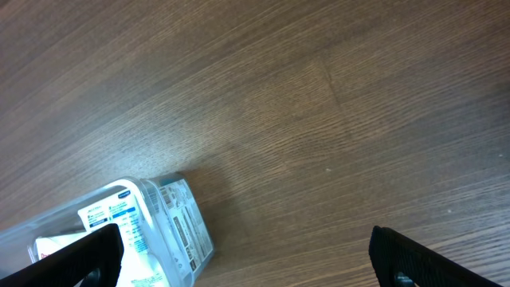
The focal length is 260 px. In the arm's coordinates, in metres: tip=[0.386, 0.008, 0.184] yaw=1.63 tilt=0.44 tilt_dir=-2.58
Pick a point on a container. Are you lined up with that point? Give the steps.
Container: pixel (149, 206)
Where the gripper would land: (292, 167)
Error right in the picture ≈ -0.124 m
Error up in the picture ≈ -0.031 m
Picture right, in the arm's axes = (cos(yaw), sin(yaw)) = (cos(1.63), sin(1.63)) = (-0.059, 0.998)
Picture up, in the arm's axes = (-sin(yaw), cos(yaw)) = (-0.998, -0.059)
Move = error right * picture right + error up * picture up = -0.124 * (-0.059, 0.998) + (-0.031) * (-0.998, -0.059) = (0.038, -0.122) m
New position = tip + move = (0.386, 0.008) + (0.038, -0.122) = (0.424, -0.114) m
Length of the move = sqrt(0.038^2 + (-0.122)^2) = 0.128 m
Lined up (within 0.02 m)? 0.128 >= 0.02, so no
